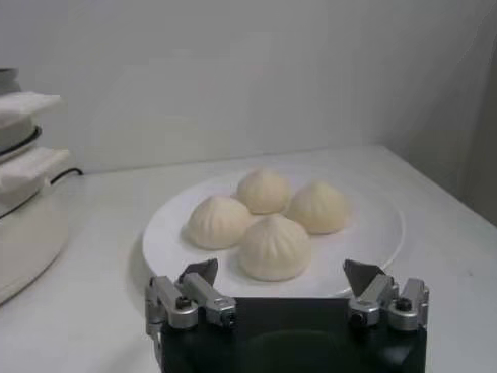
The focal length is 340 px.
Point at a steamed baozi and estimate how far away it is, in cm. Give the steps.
Location: (220, 218)
Edge pixels: (203, 246), (233, 198)
Apparent span = sqrt((233 - 203)^2 + (246 - 198)^2) = 57 px
True span ≈ 6.7 cm
Depth = focal length * true span / apparent span = 340 * 6.7 / 57 = 40.0 cm
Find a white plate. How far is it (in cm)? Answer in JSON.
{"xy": [367, 242], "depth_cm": 38.5}
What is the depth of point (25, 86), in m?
0.616
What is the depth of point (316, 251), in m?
0.377
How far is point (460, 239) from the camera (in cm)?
41.0
